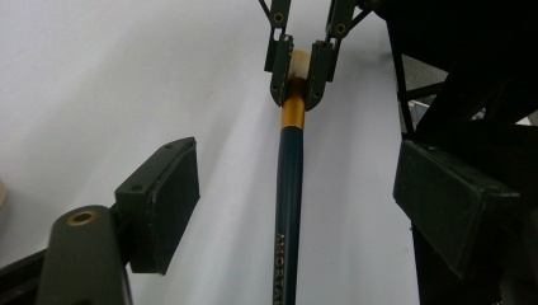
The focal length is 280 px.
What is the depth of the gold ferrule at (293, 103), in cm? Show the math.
Real span ≈ 1.2 cm
Edge pixels: (283, 103), (303, 103)
Span in the image = 303 - 283 = 20 px
Depth = focal length · real span / span in the image = 280 · 1.2 / 20 = 16.8 cm
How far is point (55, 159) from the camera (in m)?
0.198
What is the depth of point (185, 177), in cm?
9.2
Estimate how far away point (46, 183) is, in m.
0.188
